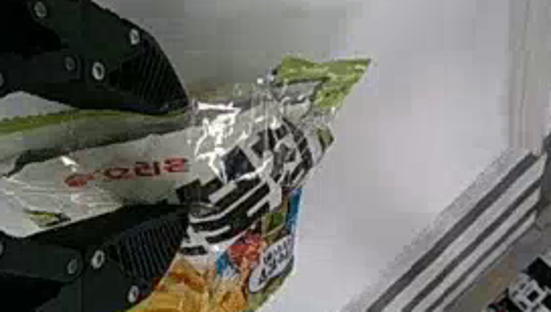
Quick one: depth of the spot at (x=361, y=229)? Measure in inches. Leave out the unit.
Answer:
20.0
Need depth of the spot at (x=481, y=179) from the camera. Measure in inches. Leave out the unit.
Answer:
122.6
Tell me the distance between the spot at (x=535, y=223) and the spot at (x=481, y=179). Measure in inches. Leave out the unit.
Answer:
130.8
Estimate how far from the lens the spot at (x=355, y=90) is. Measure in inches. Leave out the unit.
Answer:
13.6
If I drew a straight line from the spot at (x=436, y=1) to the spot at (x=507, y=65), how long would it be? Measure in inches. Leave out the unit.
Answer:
7.4
